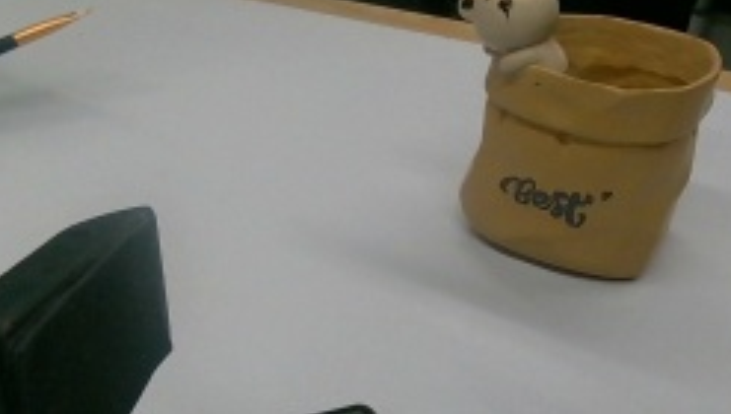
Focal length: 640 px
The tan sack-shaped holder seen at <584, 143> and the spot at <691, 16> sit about 66.1 inches from each other.
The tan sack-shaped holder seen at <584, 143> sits 8.0 inches from the camera.
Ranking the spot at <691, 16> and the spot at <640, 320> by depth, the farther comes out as the spot at <691, 16>.
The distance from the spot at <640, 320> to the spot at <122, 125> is 11.1 inches.
